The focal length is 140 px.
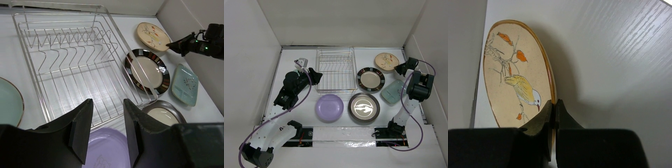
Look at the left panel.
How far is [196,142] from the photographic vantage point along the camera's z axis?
3.1 centimetres

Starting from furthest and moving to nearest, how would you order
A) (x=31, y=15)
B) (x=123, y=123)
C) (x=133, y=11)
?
1. (x=133, y=11)
2. (x=31, y=15)
3. (x=123, y=123)

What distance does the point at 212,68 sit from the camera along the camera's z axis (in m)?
0.70

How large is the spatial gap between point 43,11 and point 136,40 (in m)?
0.42

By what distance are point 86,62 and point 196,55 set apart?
0.62m

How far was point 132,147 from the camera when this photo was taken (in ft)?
0.31

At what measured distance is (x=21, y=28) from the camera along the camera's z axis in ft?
1.50

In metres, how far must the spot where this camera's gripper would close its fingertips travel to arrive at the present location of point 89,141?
0.27

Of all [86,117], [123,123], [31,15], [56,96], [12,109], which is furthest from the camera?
[31,15]

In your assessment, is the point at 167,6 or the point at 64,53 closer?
the point at 64,53

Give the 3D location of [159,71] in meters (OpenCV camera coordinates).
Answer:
(0.208, -0.066, 0.613)

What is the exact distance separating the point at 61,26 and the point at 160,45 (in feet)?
1.57

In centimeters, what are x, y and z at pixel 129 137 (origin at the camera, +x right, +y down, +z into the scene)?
(1.3, 4.2, 11.1)

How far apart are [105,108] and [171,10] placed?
0.74 meters

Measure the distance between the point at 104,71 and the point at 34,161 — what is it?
0.47m

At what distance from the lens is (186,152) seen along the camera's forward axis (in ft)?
0.10

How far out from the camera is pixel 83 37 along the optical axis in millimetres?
546

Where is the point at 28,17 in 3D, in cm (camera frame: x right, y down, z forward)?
(-30.6, -24.6, 48.8)

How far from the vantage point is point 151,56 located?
0.63 m

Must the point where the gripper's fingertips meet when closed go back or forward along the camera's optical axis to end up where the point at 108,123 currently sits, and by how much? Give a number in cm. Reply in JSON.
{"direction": "forward", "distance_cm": 28.1}

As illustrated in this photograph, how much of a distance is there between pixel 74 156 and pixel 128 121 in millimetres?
50

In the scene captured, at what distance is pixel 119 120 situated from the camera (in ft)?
1.48

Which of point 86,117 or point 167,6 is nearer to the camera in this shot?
point 86,117

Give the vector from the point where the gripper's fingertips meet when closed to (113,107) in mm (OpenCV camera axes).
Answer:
(9, 56, 310)

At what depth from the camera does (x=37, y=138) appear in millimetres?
46

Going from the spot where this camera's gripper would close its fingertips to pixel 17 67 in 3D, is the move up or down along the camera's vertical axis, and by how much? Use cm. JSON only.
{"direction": "up", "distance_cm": 7.0}

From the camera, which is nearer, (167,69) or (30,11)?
(30,11)
